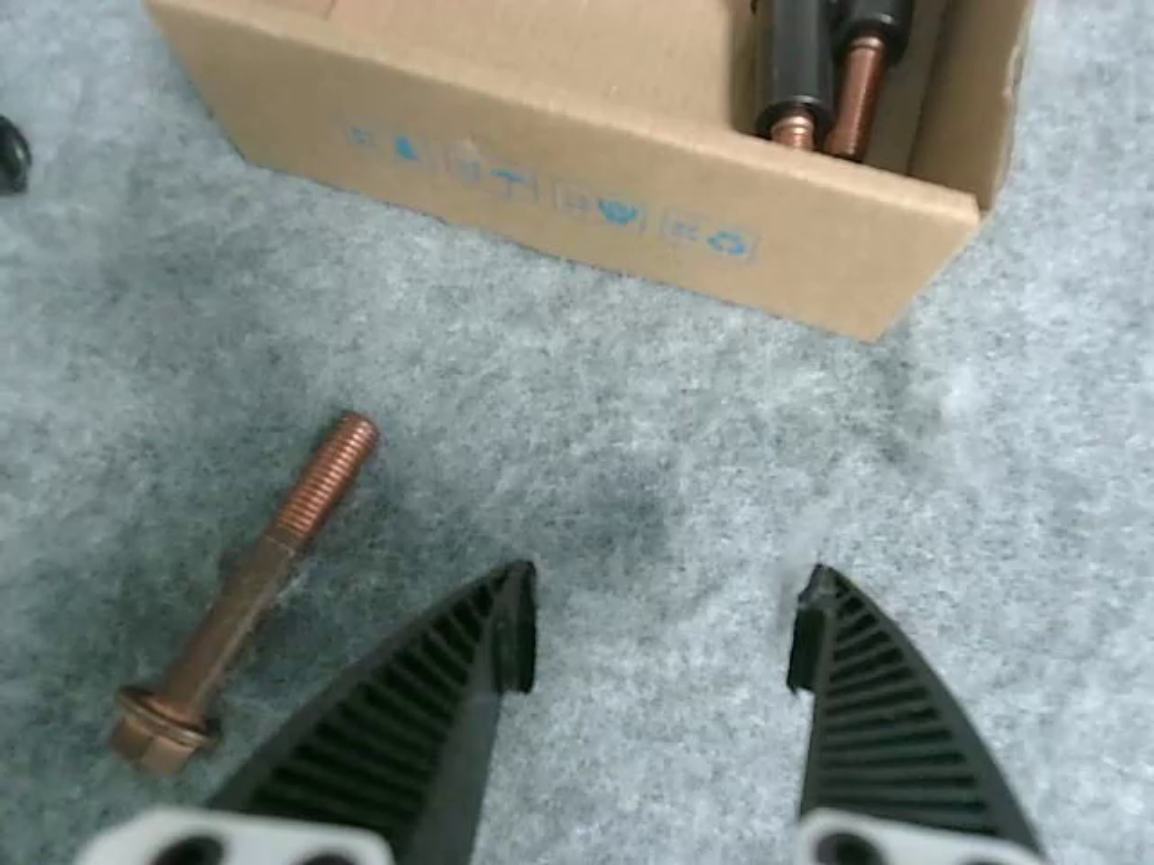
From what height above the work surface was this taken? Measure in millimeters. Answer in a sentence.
The camera is at 165 millimeters.
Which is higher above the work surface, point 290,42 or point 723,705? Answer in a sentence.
Point 290,42 is higher.
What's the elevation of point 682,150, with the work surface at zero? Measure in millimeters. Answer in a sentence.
It's 48 millimeters up.
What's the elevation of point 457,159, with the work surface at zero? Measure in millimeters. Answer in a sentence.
It's 27 millimeters up.
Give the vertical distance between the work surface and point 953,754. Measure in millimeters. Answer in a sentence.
Its height is 73 millimeters.
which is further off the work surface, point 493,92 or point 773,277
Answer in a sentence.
It's point 493,92.
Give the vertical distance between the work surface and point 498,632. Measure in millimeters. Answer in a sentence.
Its height is 49 millimeters.
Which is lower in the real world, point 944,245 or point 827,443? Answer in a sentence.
Point 827,443 is lower.
